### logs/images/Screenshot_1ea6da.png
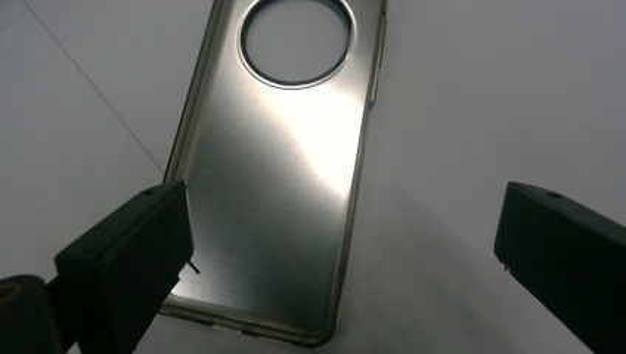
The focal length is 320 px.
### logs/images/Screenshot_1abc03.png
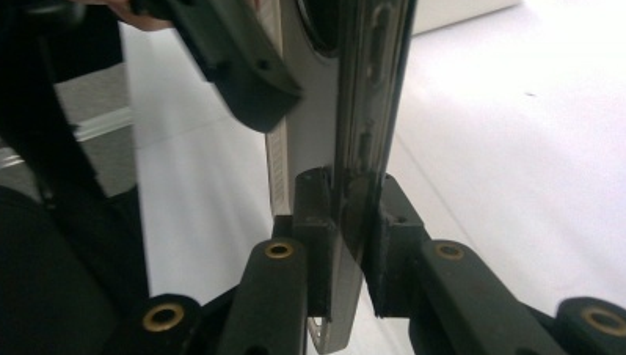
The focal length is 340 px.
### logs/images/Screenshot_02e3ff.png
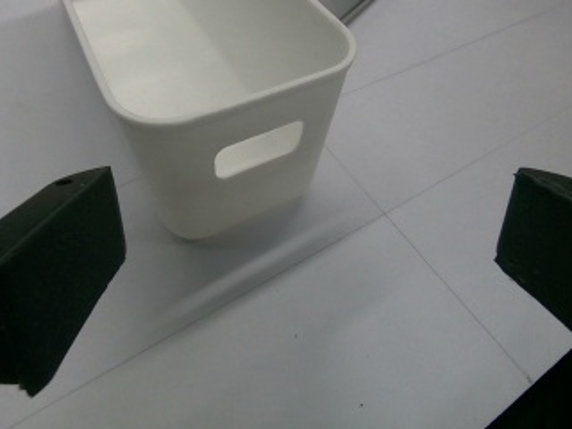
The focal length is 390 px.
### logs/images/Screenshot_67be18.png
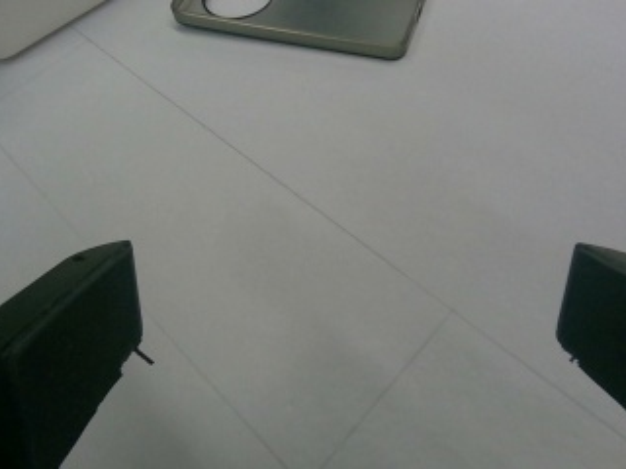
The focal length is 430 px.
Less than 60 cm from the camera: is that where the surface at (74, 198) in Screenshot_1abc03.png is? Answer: Yes
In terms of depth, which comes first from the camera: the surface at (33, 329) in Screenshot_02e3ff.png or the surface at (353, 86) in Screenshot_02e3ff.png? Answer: Looks like the surface at (33, 329) in Screenshot_02e3ff.png.
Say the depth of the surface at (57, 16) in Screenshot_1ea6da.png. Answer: It's roughly 16.8 cm from the lens.
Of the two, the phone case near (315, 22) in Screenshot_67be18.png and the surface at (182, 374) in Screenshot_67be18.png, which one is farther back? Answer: The phone case near (315, 22) in Screenshot_67be18.png is the farther one.
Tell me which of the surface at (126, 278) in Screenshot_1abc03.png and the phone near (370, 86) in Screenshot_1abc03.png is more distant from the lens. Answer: The surface at (126, 278) in Screenshot_1abc03.png is further away.
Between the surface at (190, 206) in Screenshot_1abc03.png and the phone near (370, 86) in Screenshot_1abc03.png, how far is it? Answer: approx 21.1 cm
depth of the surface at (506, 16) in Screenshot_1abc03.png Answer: Maybe 33.7 cm.
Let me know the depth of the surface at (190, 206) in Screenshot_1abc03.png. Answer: Around 24.8 cm.
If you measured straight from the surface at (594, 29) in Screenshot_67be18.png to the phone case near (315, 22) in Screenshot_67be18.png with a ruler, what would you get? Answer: approx 17.1 cm
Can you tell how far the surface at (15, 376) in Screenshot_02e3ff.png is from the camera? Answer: Around 6.2 cm.
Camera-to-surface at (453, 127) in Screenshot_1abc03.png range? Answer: Roughly 26.7 cm.
